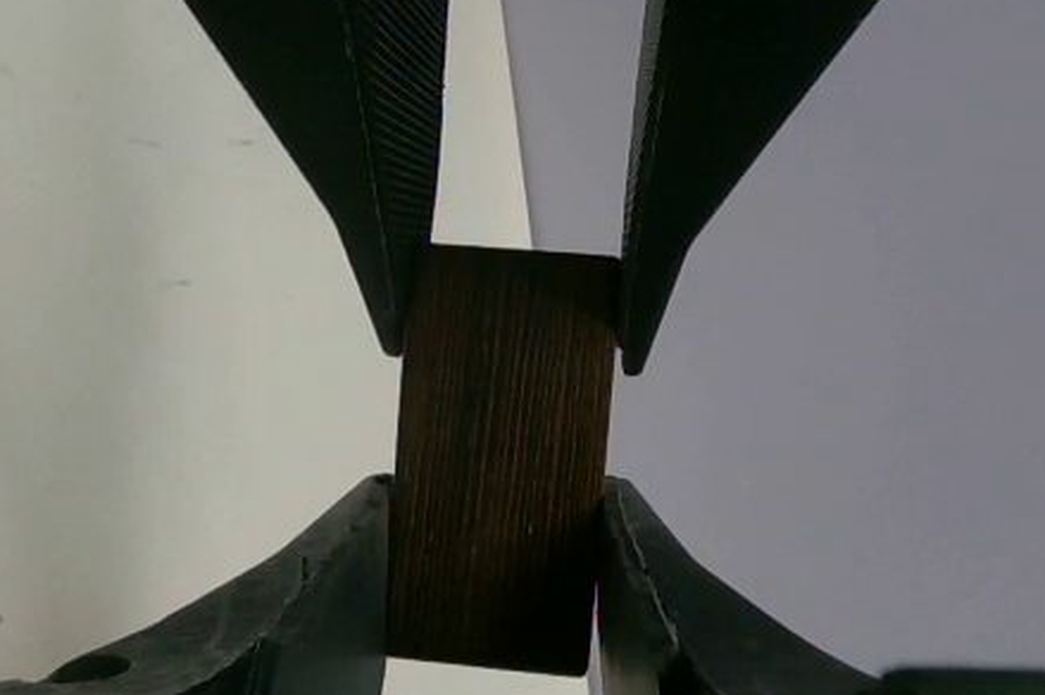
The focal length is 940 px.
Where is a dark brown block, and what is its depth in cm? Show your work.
Position in the image: (505, 458)
Edge pixels: (482, 665), (517, 250)
Size in the image = √((517 - 482)² + (665 - 250)²) = 416 px
Actual size ≈ 6.0 cm
Distance = focal length · actual size / size in the image = 940 · 6.0 / 416 = 13.6 cm
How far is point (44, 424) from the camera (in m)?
0.369
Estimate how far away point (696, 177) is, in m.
0.109
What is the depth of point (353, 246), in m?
0.124
